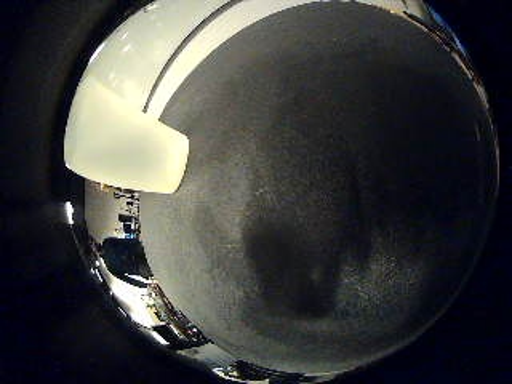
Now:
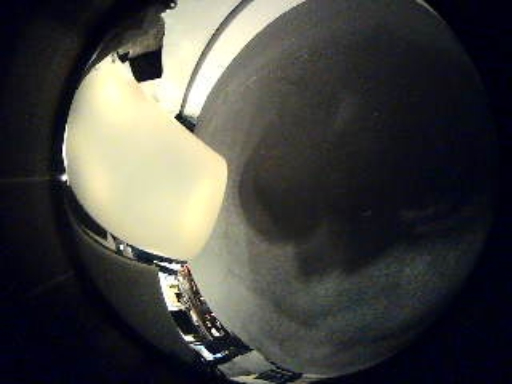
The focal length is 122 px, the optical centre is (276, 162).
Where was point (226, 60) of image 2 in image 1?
[182, 74]
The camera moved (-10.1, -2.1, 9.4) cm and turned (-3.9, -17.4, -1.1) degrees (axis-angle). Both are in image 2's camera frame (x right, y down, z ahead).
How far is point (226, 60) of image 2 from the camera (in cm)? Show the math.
Match in image 1: (182, 74)
Lens distortion: too large to triangulate
Depth ≈ 45.4 cm
